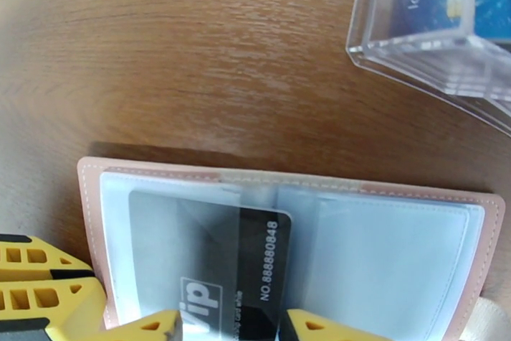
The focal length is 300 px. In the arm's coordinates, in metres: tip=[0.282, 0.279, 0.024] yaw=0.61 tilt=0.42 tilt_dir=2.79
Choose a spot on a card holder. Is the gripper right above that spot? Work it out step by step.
Card holder: pixel (89, 213)
Where the gripper would land: (251, 308)
Offset right in the image ≈ -0.068 m
Offset up in the image ≈ 0.027 m
Image right, in the arm's axes = (cos(yaw), sin(yaw)) = (cos(0.61), sin(0.61)) = (0.820, 0.573)
Image up, in the arm's axes = (-sin(yaw), cos(yaw)) = (-0.573, 0.820)
Move = offset right × image right + offset up × image up = -0.068 × (0.820, 0.573) + 0.027 × (-0.573, 0.820) = (-0.071, -0.017) m
New position = tip + move = (0.282, 0.279) + (-0.071, -0.017) = (0.211, 0.262) m
Length of the move = √((-0.071)² + (-0.017)²) = 0.073 m
Lined up (within 0.02 m)? 0.073 ≥ 0.02, so no
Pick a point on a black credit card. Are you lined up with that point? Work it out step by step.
Black credit card: pixel (261, 263)
Where the gripper would land: (251, 308)
Offset right in the image ≈ 0.003 m
Offset up in the image ≈ 0.018 m
Image right, in the arm's axes = (cos(yaw), sin(yaw)) = (cos(0.61), sin(0.61)) = (0.820, 0.573)
Image up, in the arm's axes = (-sin(yaw), cos(yaw)) = (-0.573, 0.820)
Move = offset right × image right + offset up × image up = 0.003 × (0.820, 0.573) + 0.018 × (-0.573, 0.820) = (-0.008, 0.016) m
New position = tip + move = (0.282, 0.279) + (-0.008, 0.016) = (0.274, 0.295) m
Length of the move = √((-0.008)² + 0.016²) = 0.018 m
Lined up (within 0.02 m)? 0.018 < 0.02, so yes
